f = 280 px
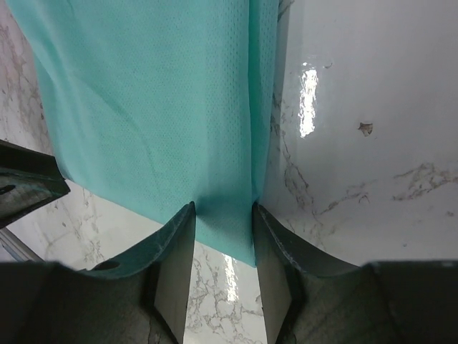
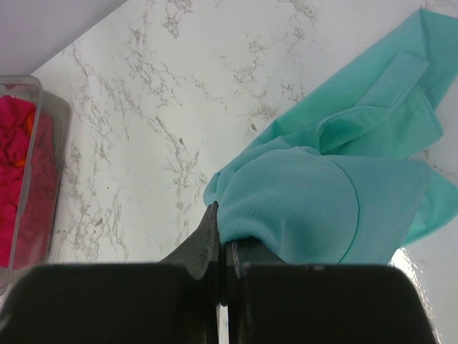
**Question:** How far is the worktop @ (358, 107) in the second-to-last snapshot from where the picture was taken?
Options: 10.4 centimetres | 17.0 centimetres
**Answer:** 10.4 centimetres

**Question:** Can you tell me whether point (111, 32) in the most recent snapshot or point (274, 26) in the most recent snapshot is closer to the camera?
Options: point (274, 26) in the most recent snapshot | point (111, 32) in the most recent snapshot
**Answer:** point (274, 26) in the most recent snapshot

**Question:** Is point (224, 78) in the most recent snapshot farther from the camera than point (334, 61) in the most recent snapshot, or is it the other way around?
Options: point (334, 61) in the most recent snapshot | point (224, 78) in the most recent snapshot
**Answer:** point (224, 78) in the most recent snapshot

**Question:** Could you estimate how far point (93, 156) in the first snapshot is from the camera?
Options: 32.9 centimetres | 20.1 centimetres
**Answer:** 20.1 centimetres

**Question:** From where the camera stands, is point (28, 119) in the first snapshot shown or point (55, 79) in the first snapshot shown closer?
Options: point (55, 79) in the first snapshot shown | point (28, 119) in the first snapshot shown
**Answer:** point (55, 79) in the first snapshot shown

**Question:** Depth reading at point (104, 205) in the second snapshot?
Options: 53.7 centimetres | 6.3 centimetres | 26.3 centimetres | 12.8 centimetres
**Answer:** 53.7 centimetres

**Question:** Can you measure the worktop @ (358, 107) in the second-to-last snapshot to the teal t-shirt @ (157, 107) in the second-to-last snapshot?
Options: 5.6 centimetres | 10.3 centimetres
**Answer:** 10.3 centimetres

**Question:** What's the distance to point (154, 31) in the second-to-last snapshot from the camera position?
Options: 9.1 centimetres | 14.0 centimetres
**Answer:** 14.0 centimetres

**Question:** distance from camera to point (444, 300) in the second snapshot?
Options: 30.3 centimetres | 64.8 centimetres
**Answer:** 30.3 centimetres

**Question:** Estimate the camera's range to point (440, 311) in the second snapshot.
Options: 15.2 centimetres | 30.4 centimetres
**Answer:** 30.4 centimetres

